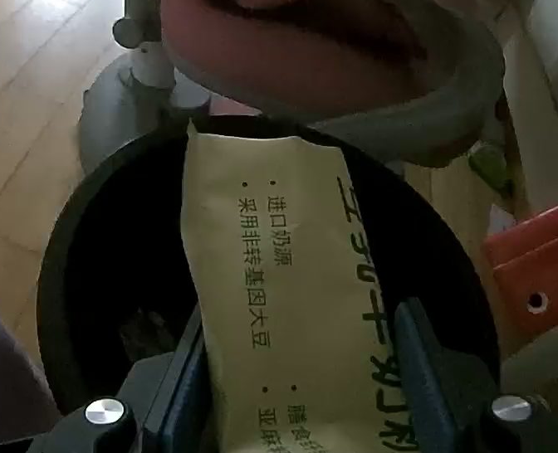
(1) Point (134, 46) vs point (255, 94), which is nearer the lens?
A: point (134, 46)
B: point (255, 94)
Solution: B: point (255, 94)
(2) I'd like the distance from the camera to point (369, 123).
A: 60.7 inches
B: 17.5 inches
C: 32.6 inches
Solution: B: 17.5 inches
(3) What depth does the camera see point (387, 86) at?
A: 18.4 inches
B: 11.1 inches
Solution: A: 18.4 inches
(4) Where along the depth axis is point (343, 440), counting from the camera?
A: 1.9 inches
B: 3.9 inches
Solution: B: 3.9 inches
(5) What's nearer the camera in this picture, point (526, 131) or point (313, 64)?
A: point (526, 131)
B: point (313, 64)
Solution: B: point (313, 64)
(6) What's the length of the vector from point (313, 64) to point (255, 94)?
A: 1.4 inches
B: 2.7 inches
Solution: B: 2.7 inches
